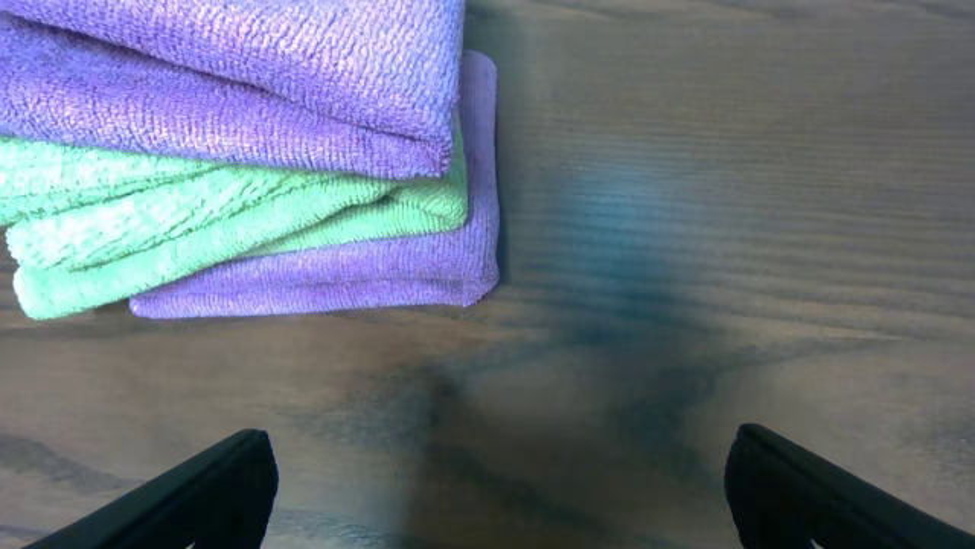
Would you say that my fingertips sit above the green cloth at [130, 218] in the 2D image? No.
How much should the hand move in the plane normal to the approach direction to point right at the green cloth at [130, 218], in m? Left: 0.110m and up: 0.022m.
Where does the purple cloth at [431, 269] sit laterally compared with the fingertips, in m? Left: 0.021m.
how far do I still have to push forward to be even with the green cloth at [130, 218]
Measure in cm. About 7.2cm.
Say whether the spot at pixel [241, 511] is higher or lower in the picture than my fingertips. Lower.
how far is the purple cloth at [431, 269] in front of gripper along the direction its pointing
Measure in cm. About 8.9cm.
